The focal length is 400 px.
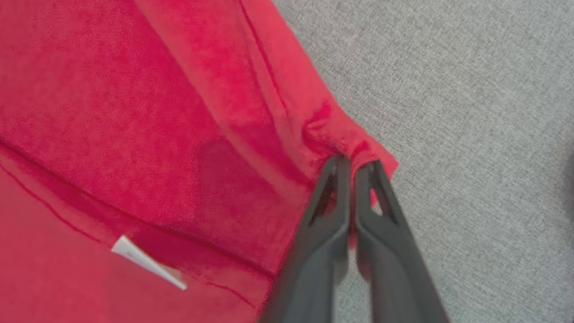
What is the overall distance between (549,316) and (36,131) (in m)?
0.248

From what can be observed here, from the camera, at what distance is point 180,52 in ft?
0.480

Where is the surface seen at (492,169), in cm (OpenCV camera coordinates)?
(9.9, 0.4, 18.0)

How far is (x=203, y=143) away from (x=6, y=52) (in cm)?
7.8

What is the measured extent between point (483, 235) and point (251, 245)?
110 millimetres

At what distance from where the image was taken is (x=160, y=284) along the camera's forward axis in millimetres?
162

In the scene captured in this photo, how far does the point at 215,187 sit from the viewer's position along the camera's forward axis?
0.165 m

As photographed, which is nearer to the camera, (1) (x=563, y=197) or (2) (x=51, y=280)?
(2) (x=51, y=280)

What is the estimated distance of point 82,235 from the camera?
0.517 ft

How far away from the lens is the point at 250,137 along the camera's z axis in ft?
0.487

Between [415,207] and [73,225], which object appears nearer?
[73,225]

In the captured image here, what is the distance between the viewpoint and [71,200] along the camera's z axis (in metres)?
0.156

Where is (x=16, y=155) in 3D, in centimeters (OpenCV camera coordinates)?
(-9.9, -0.3, 15.7)

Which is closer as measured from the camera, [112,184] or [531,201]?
[112,184]

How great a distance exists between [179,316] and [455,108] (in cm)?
14.7

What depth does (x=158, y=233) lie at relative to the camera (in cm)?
16.3

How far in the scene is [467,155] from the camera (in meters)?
0.177

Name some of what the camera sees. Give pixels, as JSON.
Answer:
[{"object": "bunched red hem", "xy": [338, 139]}]
